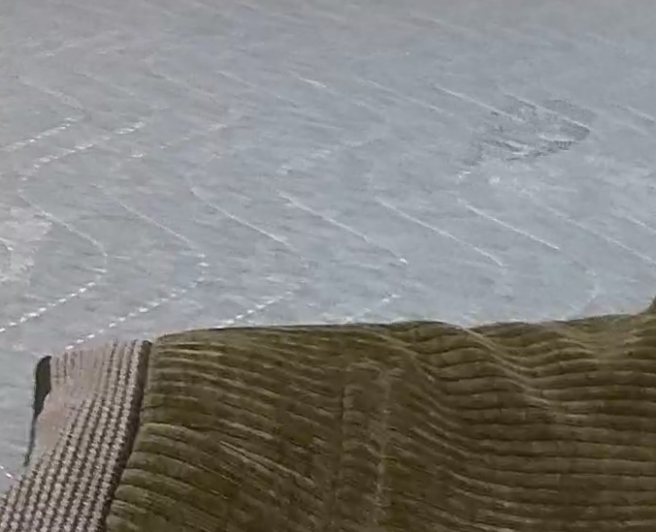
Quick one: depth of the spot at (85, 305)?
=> About 363 mm
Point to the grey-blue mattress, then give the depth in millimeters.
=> (305, 117), 504 mm
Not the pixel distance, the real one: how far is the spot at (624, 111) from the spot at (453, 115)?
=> About 155 mm
